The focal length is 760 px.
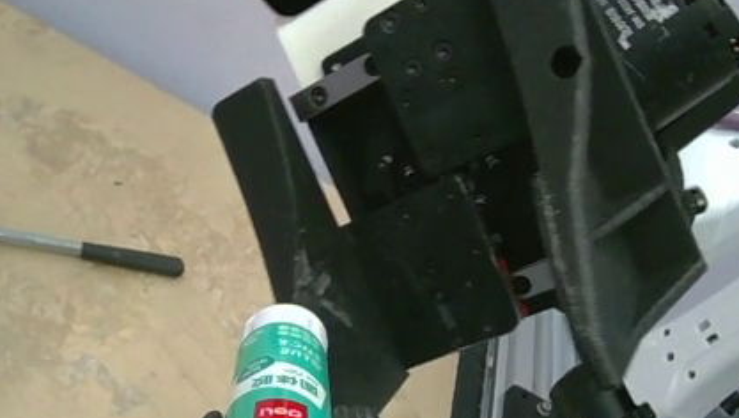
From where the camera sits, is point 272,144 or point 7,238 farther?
point 7,238

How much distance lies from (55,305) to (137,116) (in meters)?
0.255

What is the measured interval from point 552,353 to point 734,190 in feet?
1.476

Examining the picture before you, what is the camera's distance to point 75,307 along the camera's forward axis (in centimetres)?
53.8

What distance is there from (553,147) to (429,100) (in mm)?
52

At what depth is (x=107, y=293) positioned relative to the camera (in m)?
0.561

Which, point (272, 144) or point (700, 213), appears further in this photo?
point (700, 213)

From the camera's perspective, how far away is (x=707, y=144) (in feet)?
1.223

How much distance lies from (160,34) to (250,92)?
602mm

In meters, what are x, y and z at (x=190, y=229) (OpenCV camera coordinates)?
(-0.156, 0.018, 0.656)

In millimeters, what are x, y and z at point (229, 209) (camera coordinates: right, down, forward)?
(-130, 2, 702)

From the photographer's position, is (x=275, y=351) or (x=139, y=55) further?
(x=139, y=55)

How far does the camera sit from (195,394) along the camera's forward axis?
53.7 centimetres

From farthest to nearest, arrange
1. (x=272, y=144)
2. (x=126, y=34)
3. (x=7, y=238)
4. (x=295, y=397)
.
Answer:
(x=126, y=34) → (x=7, y=238) → (x=272, y=144) → (x=295, y=397)

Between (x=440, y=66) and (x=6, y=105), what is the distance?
55.0 centimetres

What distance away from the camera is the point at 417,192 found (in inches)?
8.89

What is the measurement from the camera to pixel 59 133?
66.0 centimetres

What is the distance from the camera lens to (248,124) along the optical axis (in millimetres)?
227

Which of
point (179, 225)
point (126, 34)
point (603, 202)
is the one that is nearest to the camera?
point (603, 202)

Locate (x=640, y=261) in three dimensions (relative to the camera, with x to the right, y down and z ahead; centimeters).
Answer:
(6.9, 1.4, 19.7)

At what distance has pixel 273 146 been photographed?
0.724ft

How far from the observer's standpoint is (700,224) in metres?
0.359

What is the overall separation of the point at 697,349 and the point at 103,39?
635mm
